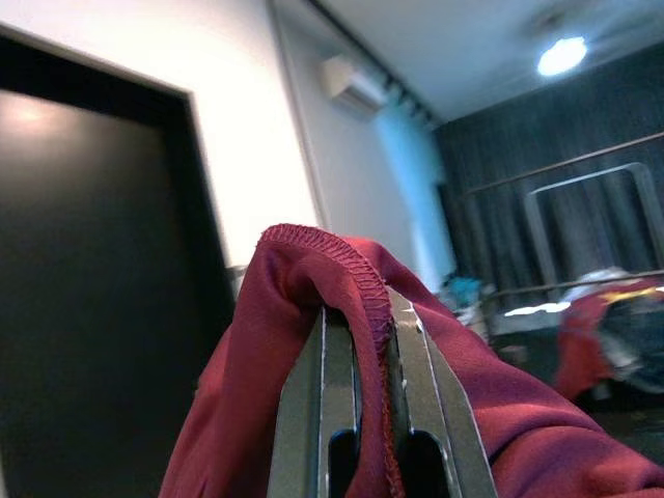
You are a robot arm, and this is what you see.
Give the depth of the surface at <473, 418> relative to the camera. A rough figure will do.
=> 7 centimetres
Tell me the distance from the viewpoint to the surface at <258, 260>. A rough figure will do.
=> 10 centimetres
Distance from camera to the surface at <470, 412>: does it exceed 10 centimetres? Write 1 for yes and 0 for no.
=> 0
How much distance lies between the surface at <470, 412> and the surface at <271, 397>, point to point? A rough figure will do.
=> 4 centimetres
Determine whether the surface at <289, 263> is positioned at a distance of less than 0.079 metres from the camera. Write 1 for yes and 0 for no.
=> 0
